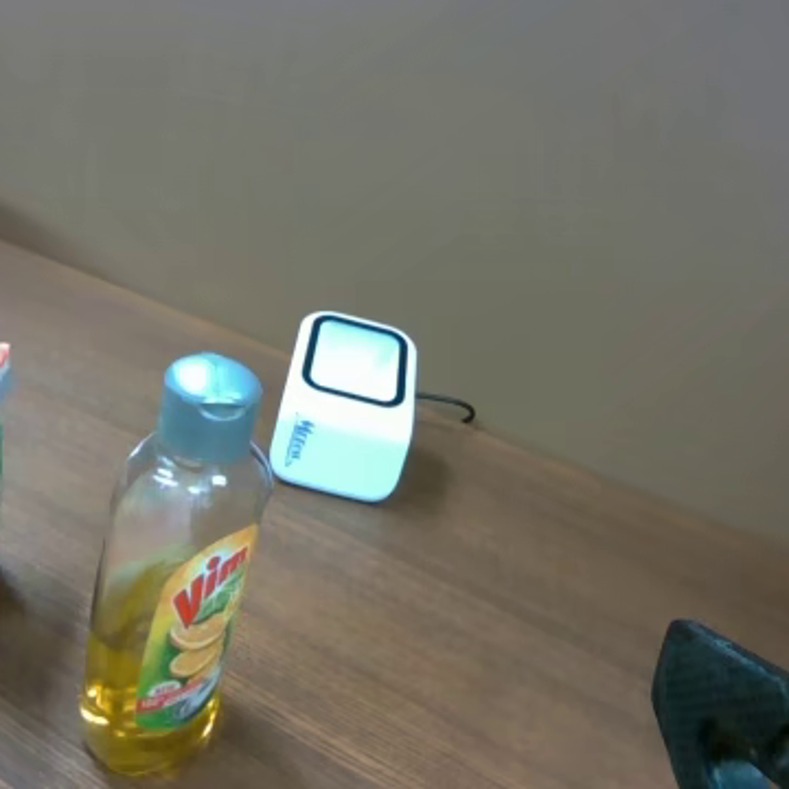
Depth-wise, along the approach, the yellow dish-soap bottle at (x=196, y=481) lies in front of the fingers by 12.2 centimeters.
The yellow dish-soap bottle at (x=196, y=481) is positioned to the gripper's left.
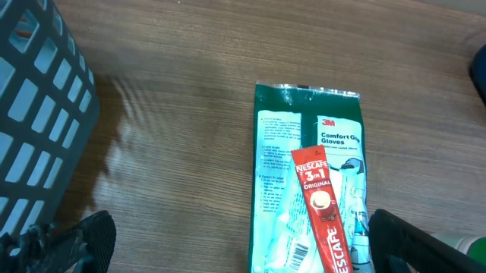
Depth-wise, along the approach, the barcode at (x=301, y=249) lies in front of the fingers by 8.4 centimeters.
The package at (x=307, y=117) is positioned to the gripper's right.
